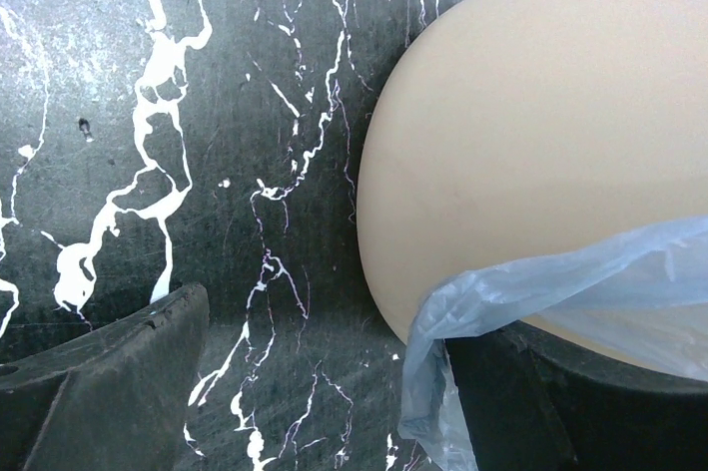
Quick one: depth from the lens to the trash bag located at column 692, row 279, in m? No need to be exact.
0.10 meters
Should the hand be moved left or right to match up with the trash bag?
right
